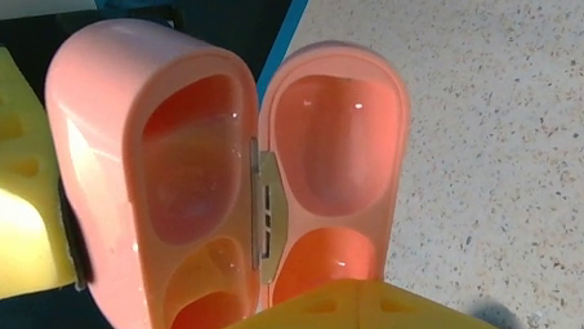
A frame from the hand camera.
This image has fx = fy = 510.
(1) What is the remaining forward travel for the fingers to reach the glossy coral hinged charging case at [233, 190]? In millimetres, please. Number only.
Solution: 9
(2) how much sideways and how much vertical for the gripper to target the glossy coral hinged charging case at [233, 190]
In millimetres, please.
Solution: left 23; up 19
